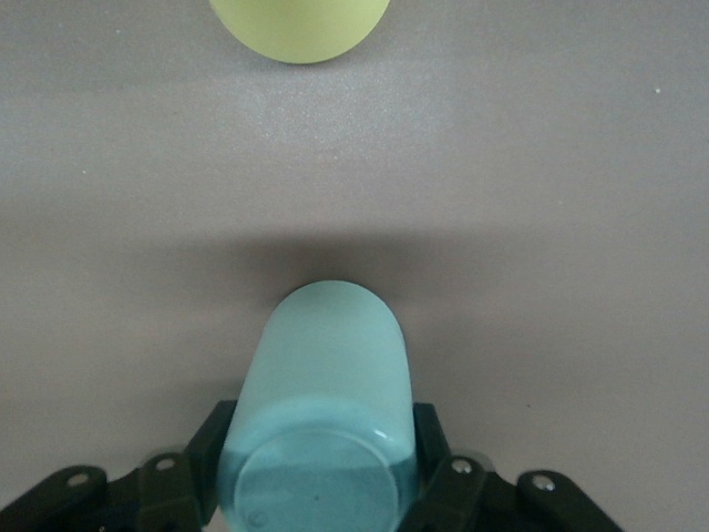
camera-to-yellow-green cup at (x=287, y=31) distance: 14 cm.
